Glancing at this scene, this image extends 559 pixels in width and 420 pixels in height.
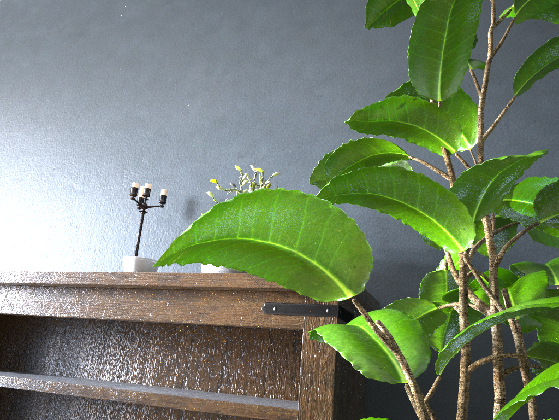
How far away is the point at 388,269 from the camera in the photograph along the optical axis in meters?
1.62

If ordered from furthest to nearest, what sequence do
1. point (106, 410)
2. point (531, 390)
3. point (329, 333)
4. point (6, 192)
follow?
point (6, 192), point (106, 410), point (329, 333), point (531, 390)

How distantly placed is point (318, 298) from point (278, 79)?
157 centimetres

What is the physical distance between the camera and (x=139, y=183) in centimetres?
212

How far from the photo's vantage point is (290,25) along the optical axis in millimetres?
2098

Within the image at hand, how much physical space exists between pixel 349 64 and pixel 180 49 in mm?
849

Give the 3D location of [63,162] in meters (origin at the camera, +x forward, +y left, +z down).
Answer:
(2.32, 1.04, -0.26)

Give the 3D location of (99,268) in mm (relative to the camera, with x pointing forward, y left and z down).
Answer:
(2047, 763, 215)

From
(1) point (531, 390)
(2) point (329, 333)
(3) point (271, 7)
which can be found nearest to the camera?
(1) point (531, 390)

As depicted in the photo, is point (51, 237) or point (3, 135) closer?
point (51, 237)

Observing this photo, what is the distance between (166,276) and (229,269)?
0.18 metres

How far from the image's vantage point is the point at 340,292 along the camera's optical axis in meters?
0.59

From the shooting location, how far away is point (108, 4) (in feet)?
8.47

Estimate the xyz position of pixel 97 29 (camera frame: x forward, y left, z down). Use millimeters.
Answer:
(2547, 958, -990)

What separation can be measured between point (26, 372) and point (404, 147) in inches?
66.7

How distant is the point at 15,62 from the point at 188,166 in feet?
4.69

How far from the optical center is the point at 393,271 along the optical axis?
1613 mm

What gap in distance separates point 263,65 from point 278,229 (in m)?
1.69

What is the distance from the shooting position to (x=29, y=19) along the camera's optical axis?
110 inches

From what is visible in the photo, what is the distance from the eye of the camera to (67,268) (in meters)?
2.11

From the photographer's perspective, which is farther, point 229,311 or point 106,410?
point 106,410

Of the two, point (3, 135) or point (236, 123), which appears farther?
point (3, 135)

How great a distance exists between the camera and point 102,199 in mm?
2163
